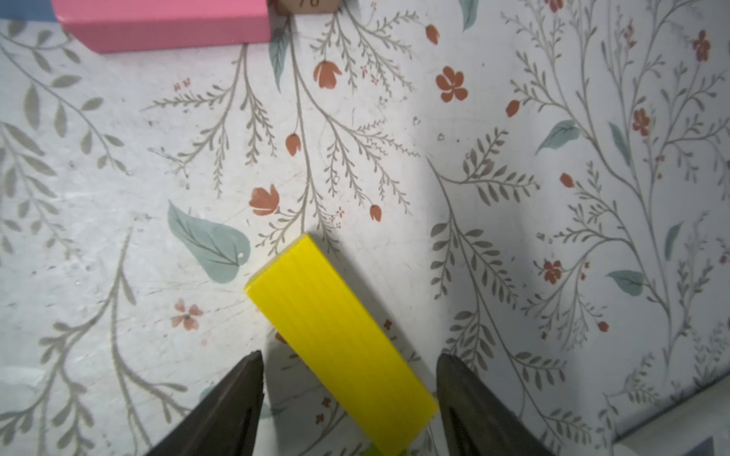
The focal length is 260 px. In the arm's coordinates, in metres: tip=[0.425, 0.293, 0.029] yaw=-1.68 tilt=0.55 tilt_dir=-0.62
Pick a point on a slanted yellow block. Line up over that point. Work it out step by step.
Slanted yellow block: pixel (339, 339)
Spot straight below the gripper: (353, 364)
Gap right in the image ≈ -0.005 m
Gap up in the image ≈ 0.010 m
Image right, in the arm's axes = (cos(yaw), sin(yaw)) = (cos(-1.68), sin(-1.68)) = (-0.109, -0.994)
Image up, in the arm's axes = (-sin(yaw), cos(yaw)) = (0.994, -0.109)
Move = gap right · image right + gap up · image up = -0.005 · (-0.109, -0.994) + 0.010 · (0.994, -0.109) = (0.010, 0.004) m
Goal = tip + move = (0.425, 0.293) + (0.010, 0.004) = (0.435, 0.297) m
Length of the move = √(0.010² + 0.004²) = 0.011 m
Already lined up (within 0.02 m)? 0.011 < 0.02, so yes
